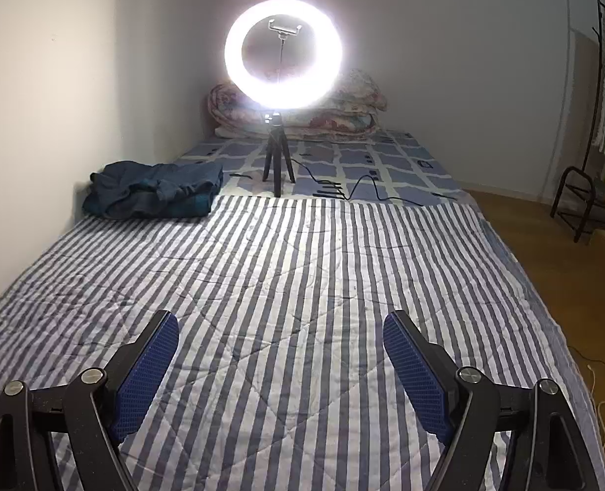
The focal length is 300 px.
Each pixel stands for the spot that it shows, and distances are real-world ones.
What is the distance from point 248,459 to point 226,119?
1.230 meters

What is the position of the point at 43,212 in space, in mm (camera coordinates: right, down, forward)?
(-536, -63, 466)

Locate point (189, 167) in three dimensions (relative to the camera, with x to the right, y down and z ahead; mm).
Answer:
(-271, -188, 685)

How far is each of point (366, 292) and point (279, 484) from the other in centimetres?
28.7

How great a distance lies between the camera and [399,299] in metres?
0.419

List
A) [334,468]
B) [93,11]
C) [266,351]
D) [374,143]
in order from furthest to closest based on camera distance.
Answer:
[374,143] > [93,11] > [266,351] > [334,468]

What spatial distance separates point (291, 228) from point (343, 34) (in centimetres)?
134.6

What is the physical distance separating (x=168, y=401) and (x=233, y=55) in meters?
0.674

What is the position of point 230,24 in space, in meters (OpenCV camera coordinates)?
(-0.364, -1.190, 1.304)

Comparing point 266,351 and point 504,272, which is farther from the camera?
point 504,272

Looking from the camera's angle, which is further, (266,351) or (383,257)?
(383,257)

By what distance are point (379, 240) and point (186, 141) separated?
0.896 meters

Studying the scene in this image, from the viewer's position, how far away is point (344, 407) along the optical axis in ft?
0.906

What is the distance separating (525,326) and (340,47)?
2.127 ft

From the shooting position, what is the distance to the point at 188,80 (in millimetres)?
1013

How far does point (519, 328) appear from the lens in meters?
0.361

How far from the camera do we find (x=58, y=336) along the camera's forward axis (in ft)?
0.984

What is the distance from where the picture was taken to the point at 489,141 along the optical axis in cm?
158.0

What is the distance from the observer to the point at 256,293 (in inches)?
16.38

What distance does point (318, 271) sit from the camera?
0.470 m

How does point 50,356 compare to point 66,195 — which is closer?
point 50,356

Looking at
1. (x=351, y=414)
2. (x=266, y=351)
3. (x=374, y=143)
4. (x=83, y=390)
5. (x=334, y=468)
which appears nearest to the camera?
(x=83, y=390)

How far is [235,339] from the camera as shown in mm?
343
